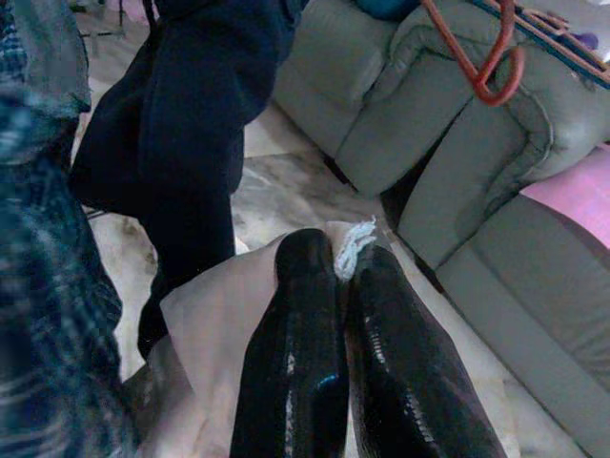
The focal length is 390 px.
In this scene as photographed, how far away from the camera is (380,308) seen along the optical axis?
65 mm

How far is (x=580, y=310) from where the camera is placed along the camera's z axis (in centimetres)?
74.7

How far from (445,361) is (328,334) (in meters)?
0.02

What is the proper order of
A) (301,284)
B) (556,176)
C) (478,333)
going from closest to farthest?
(301,284)
(556,176)
(478,333)

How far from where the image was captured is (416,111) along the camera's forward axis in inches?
35.10

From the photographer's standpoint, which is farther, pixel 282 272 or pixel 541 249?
pixel 541 249

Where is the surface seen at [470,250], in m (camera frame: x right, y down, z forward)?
(0.368, 0.052, 0.883)

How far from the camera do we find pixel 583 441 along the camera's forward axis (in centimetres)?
86.1

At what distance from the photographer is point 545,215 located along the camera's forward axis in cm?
72.6

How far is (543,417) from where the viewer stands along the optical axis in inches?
36.66

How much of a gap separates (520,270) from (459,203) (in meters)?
0.19

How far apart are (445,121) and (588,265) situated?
400mm

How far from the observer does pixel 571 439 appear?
3.002 ft

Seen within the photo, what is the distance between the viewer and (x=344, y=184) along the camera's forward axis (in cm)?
117.9

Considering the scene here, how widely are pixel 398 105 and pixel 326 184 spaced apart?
32.9 cm

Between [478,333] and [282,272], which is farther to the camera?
[478,333]

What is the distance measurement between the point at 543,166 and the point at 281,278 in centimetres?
82.9

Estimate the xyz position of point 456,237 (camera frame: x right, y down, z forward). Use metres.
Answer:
(0.347, 0.022, 0.912)

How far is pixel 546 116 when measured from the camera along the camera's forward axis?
28.08 inches

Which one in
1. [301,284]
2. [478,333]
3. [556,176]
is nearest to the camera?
[301,284]

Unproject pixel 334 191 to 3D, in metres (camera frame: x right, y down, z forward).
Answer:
(0.072, -0.108, 1.147)

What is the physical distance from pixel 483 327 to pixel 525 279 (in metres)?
0.19

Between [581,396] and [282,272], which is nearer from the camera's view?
[282,272]
